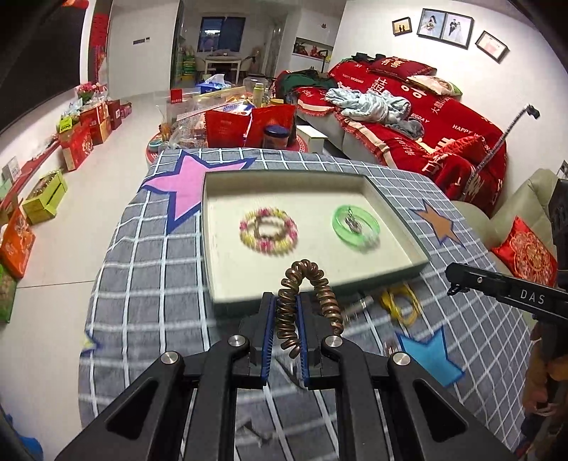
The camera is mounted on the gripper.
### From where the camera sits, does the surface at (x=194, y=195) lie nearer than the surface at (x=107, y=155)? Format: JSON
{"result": true}

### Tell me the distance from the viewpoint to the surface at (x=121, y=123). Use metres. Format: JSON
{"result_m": 1.89}

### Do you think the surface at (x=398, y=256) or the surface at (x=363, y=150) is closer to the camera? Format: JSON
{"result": "surface at (x=398, y=256)"}

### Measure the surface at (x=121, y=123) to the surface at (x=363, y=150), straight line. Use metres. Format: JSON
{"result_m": 2.83}

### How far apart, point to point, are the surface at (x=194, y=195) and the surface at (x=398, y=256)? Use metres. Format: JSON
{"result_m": 0.33}

